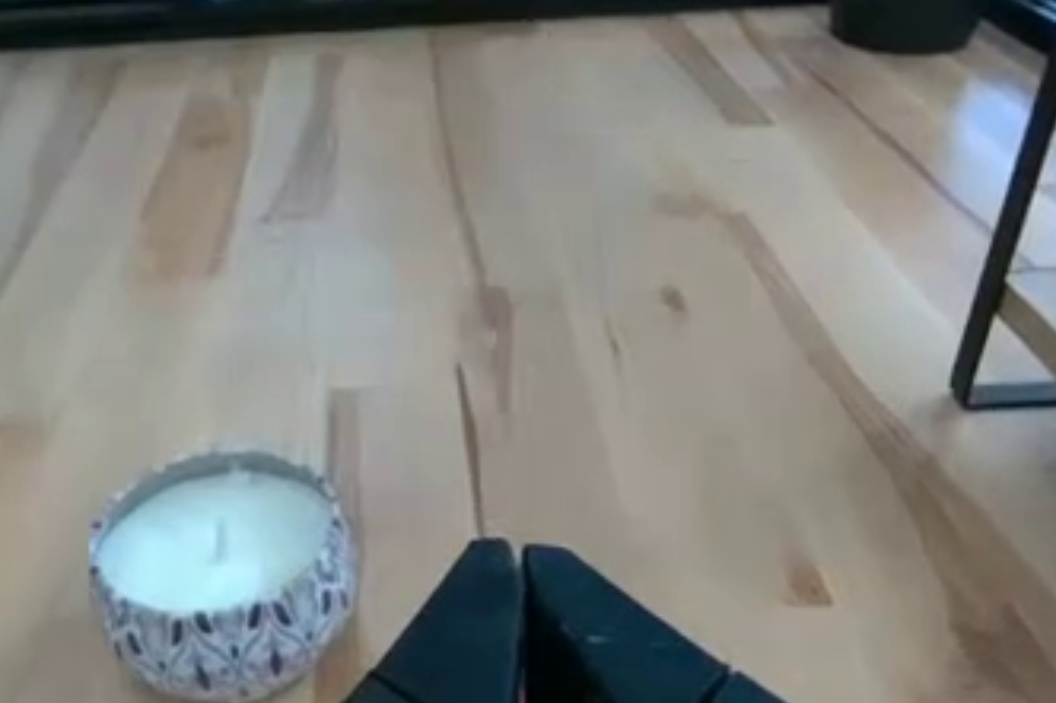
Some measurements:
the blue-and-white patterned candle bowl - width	6.1 centimeters
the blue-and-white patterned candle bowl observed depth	25.2 centimeters
